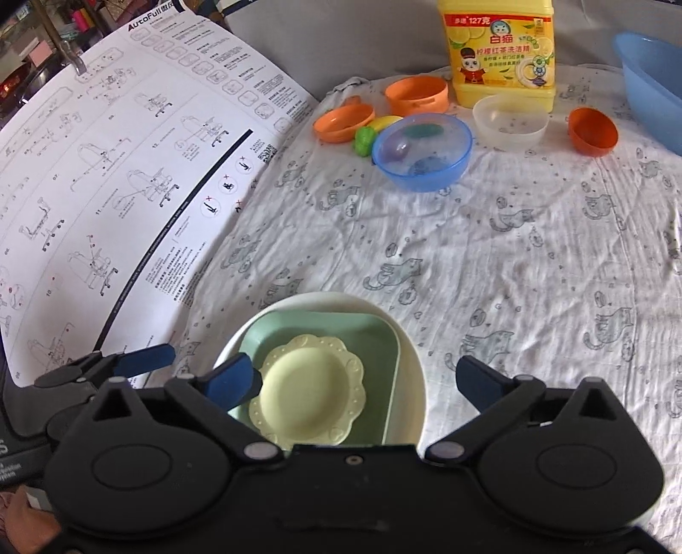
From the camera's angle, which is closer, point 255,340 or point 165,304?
point 255,340

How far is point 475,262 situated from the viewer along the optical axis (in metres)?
0.26

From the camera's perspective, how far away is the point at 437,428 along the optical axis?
195 millimetres

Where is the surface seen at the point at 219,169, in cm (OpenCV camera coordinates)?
(-21.1, -17.6, 44.6)

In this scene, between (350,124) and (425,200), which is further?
(350,124)

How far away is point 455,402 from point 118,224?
45.7 centimetres

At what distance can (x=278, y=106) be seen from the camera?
0.55 metres

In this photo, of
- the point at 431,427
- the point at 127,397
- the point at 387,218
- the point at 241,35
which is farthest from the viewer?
the point at 241,35

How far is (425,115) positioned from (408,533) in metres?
0.37

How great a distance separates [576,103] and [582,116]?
97mm

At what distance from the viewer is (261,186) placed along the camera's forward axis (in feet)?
1.44

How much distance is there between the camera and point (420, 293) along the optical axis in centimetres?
25.7

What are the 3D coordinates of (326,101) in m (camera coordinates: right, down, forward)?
(-0.048, -0.326, 0.507)

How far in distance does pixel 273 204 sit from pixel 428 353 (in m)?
0.28

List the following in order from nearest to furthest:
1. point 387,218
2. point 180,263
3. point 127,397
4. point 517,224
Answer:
point 127,397 < point 517,224 < point 387,218 < point 180,263

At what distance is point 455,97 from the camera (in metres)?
0.40

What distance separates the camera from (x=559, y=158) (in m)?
0.28

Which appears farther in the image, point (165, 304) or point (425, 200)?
point (165, 304)

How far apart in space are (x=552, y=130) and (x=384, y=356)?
34.8 centimetres

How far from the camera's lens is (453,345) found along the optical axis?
0.736 feet

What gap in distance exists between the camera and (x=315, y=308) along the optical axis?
266 mm

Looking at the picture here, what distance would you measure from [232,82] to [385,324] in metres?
0.55

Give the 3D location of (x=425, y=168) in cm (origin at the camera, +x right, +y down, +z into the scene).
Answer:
(8.2, -12.8, 33.7)
